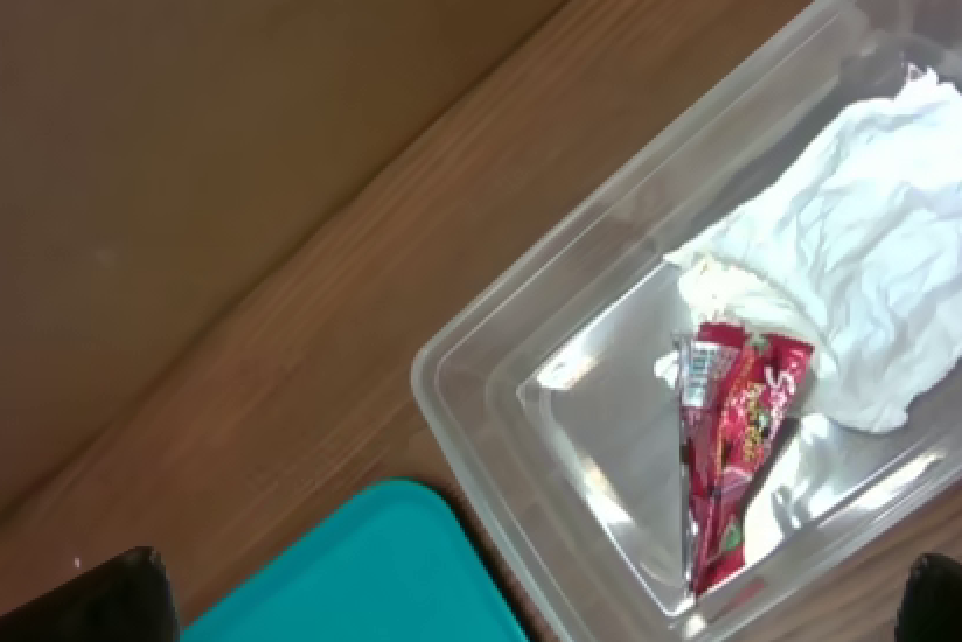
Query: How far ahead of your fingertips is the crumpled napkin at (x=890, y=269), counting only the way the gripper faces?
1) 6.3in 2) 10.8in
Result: 2)
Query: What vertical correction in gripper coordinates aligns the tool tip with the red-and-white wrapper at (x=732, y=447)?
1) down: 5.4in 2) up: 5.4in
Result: 1)
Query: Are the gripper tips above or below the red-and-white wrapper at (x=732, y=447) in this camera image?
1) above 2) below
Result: 2)
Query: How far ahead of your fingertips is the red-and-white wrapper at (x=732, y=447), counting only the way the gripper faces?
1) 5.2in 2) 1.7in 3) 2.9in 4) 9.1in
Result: 4)
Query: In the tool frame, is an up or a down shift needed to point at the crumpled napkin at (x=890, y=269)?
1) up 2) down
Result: 2)
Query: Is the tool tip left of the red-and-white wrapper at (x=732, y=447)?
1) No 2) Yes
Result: 2)
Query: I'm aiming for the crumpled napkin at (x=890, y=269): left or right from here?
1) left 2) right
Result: 2)
